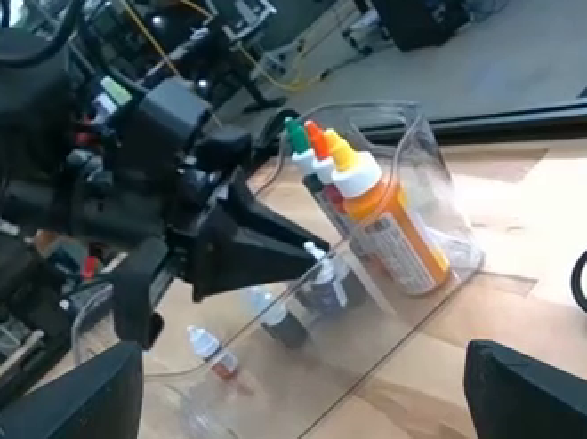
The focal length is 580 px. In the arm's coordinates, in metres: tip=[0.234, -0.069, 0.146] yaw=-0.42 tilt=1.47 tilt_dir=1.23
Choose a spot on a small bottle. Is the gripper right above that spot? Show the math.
Small bottle: at (413, 258)
Where the gripper would land: below the image
Offset right in the image ≈ 0.007 m
Offset up in the image ≈ 0.232 m
Image right, in the arm's axes = (cos(yaw), sin(yaw)) = (cos(-0.42), sin(-0.42)) = (0.913, -0.408)
Image up, in the arm's axes = (-sin(yaw), cos(yaw)) = (0.408, 0.913)
Move = offset right × image right + offset up × image up = 0.007 × (0.913, -0.408) + 0.232 × (0.408, 0.913) = (0.101, 0.209) m
Target = tip + move = (0.234, -0.069) + (0.101, 0.209) = (0.335, 0.140) m
Distance to move = √(0.101² + 0.209²) = 0.232 m
Lined up (within 0.02 m)? 0.232 ≥ 0.02, so no
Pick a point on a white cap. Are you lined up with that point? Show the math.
White cap: at (358, 180)
Where the gripper would land: below the image
Offset right in the image ≈ 0.006 m
Offset up in the image ≈ 0.258 m
Image right, in the arm's axes = (cos(yaw), sin(yaw)) = (cos(-0.42), sin(-0.42)) = (0.913, -0.408)
Image up, in the arm's axes = (-sin(yaw), cos(yaw)) = (0.408, 0.913)
Move = offset right × image right + offset up × image up = 0.006 × (0.913, -0.408) + 0.258 × (0.408, 0.913) = (0.111, 0.233) m
Target = tip + move = (0.234, -0.069) + (0.111, 0.233) = (0.345, 0.164) m
Distance to move = √(0.111² + 0.233²) = 0.258 m
Lined up (within 0.02 m)? 0.258 ≥ 0.02, so no
